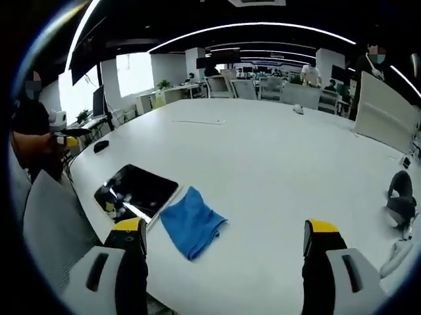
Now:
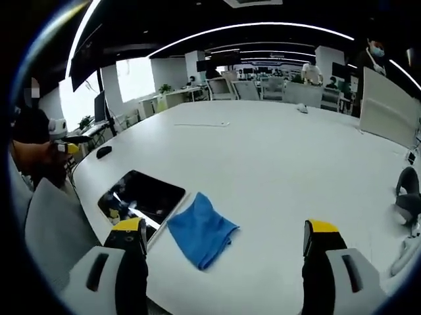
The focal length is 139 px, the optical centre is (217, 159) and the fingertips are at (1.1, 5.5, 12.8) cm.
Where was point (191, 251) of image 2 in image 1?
[181, 241]
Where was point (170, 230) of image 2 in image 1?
[162, 221]
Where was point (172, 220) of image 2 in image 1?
[164, 212]
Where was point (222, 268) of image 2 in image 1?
[211, 260]
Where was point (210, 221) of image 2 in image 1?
[200, 214]
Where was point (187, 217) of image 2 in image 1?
[178, 209]
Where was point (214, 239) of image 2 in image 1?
[203, 231]
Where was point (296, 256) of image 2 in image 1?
[291, 255]
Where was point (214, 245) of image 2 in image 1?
[202, 237]
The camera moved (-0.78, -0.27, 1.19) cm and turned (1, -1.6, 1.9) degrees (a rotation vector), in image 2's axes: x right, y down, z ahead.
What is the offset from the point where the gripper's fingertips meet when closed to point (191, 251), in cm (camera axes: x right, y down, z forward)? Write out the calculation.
Match in image 1: (181, 241)
Lens distortion: too large to triangulate
Depth by eye: about 15.9 cm
Right of the camera: about -3.6 cm
Down from the camera: about 12.7 cm
From the fingertips = (right, down, depth) - fingertips = (-3.6, 12.7, 15.9) - (1.1, 5.5, 12.8) = (-4.7, 7.2, 3.1) cm
Would closing now pinch that exact spot? no
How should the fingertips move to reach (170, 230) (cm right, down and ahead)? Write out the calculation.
Match in image 1: (162, 221)
Lens distortion: too large to triangulate
Depth by eye: about 19.3 cm
Right of the camera: about -7.6 cm
Down from the camera: about 11.3 cm
From the fingertips = (right, down, depth) - fingertips = (-7.6, 11.3, 19.3) - (1.1, 5.5, 12.8) = (-8.7, 5.8, 6.5) cm
Would closing now pinch that exact spot? no
